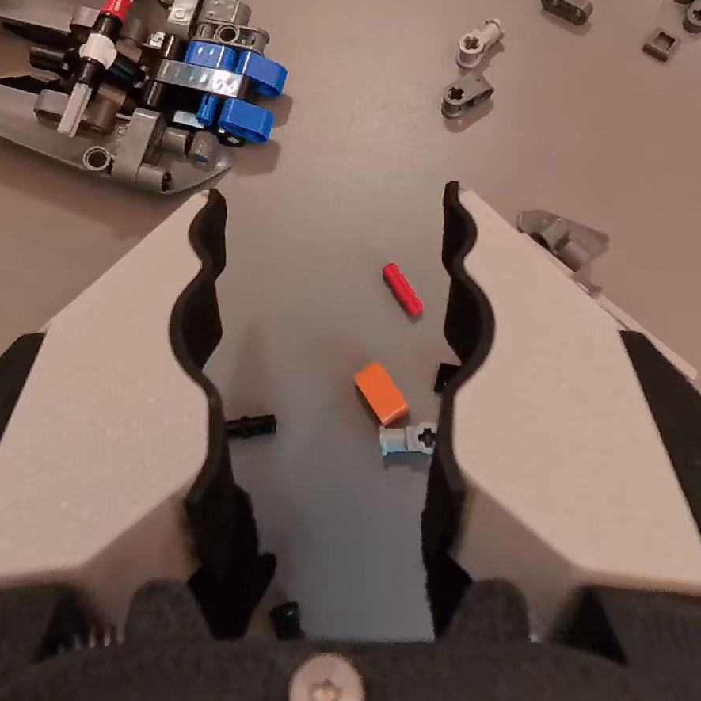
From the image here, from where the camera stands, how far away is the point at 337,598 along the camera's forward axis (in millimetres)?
167

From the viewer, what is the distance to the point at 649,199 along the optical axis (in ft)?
0.58

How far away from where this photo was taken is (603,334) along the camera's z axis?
3.68 inches

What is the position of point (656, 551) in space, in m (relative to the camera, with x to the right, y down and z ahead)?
(0.030, 0.019, 0.069)

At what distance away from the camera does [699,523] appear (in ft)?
0.23

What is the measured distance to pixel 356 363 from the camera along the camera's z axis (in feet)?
0.58

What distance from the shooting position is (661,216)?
0.579ft

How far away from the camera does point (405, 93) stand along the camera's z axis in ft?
0.62

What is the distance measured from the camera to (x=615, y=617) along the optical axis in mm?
64

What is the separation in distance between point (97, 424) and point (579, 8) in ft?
0.60

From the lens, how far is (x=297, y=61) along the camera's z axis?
194mm

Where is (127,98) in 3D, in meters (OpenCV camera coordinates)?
(-0.067, -0.076, 0.179)

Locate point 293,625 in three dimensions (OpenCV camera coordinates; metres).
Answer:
(-0.014, 0.063, 0.163)
